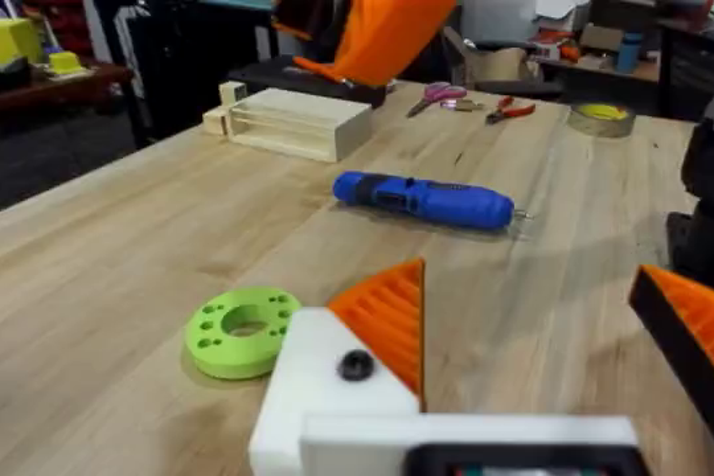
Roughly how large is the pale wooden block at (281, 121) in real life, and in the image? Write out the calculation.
True size ≈ 20.8 cm
Edge pixels: (228, 113), (368, 136)
Apparent size = √((368 − 228)² + (136 − 113)²) = 142 px
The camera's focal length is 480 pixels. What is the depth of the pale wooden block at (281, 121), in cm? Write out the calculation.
Distance = focal length × true size ÷ apparent size = 480 × 20.8 ÷ 142 = 70.3 cm
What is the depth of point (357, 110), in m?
0.705
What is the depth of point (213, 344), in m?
0.353
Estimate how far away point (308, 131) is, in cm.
67.4
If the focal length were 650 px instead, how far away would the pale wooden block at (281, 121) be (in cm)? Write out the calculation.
Distance = focal length × true size ÷ apparent size = 650 × 20.8 ÷ 142 = 95.2 cm
